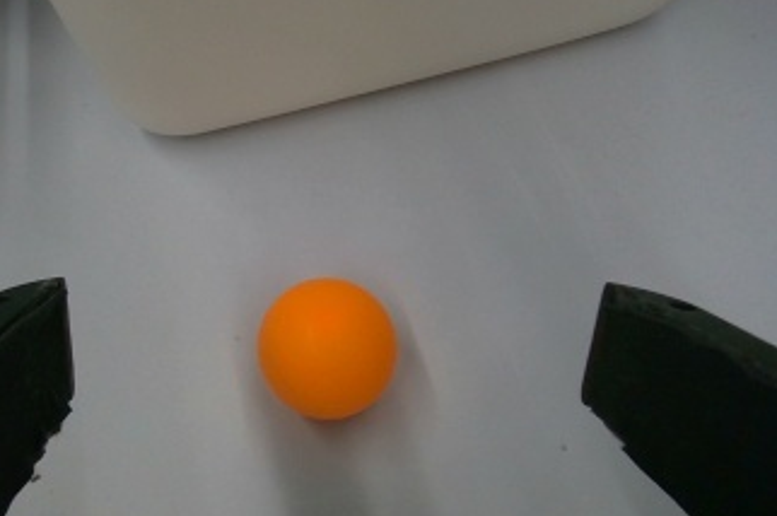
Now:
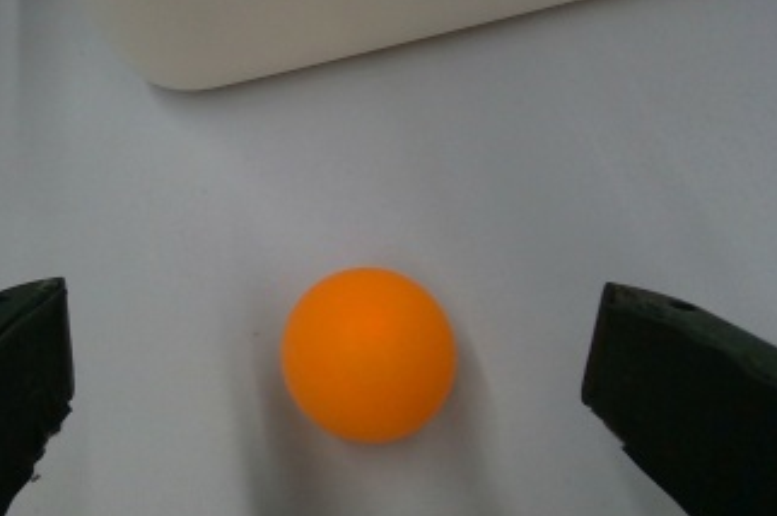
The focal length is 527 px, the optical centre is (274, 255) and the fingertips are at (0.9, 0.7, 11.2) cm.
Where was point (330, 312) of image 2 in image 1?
[296, 313]
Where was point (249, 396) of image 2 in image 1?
[232, 393]
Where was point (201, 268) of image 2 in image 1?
[189, 284]
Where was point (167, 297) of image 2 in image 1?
[161, 309]
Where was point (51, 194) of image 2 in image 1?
[60, 221]
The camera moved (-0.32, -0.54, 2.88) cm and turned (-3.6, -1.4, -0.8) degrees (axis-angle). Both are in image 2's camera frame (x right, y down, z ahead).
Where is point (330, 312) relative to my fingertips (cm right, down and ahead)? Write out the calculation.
Match in image 1: (296, 313)
Lens distortion: small
Without the rotation = (296, 313) rotated by (3.6, 1.4, 0.8) degrees = (308, 280)
Disparity in y = 280 - 312 = -32 px
Pixels from centre = 280 - 255 = 25 px
Depth = (focal length × move down - pixels from centre × move ahead) / disparity = (527 × (-0.54) - 25 × 2.88) / (-32) = (-284.58 - 72) / (-32) = -356.58 / (-32) = 11.1 cm
Right of the camera = (x - centre x) × depth / focal length = (330 - 274) × 11.1 / 527 = 1.2 cm
Down from the camera = (y - centre y) × depth / focal length = (312 - 255) × 11.1 / 527 = 1.2 cm
From the fingertips = (right, down, depth) - fingertips = (1.2, 1.2, 11.1) - (0.9, 0.7, 11.2) = (0.3, 0.5, -0.1) cm
Between the fingers? yes
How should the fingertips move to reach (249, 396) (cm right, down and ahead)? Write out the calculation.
Match in image 1: (232, 393)
Lens distortion: small
Without the rotation = (232, 393) rotated by (3.6, 1.4, 0.8) degrees = (244, 357)
Disparity in y = 357 - 396 = -39 px
Pixels from centre = 357 - 255 = 102 px
Depth = (focal length × move down - pixels from centre × move ahead) / disparity = (527 × (-0.54) - 102 × 2.88) / (-39) = (-284.58 - 293.76) / (-39) = -578.34 / (-39) = 14.8 cm
Right of the camera = (x - centre x) × depth / focal length = (249 - 274) × 14.8 / 527 = -0.7 cm
Down from the camera = (y - centre y) × depth / focal length = (396 - 255) × 14.8 / 527 = 4.0 cm
From the fingertips = (right, down, depth) - fingertips = (-0.7, 4.0, 14.8) - (0.9, 0.7, 11.2) = (-1.6, 3.3, 3.6) cm
Between the fingers? no
